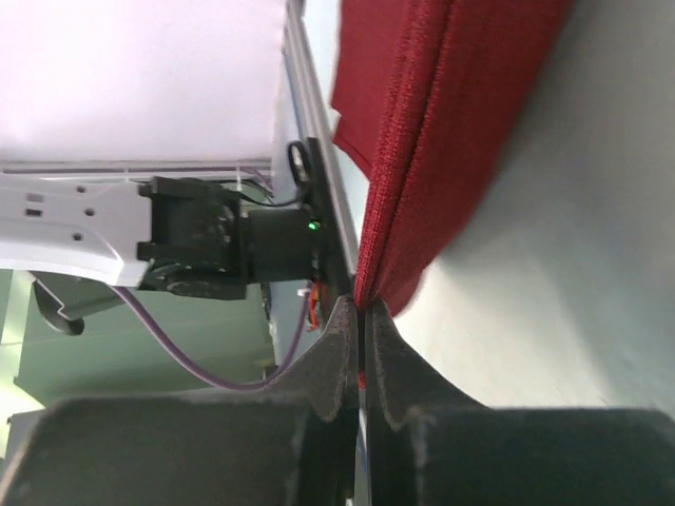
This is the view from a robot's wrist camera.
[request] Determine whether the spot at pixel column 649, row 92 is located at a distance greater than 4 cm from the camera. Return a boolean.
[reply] true
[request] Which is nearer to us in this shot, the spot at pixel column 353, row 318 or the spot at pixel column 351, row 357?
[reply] spot at pixel column 351, row 357
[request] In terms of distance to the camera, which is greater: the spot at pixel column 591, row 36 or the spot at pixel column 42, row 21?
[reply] spot at pixel column 42, row 21
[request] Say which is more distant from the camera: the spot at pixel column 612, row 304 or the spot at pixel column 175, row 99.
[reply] spot at pixel column 175, row 99
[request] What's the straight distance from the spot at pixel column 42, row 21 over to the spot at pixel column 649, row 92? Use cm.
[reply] 60.2
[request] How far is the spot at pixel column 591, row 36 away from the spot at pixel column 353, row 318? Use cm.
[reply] 9.8
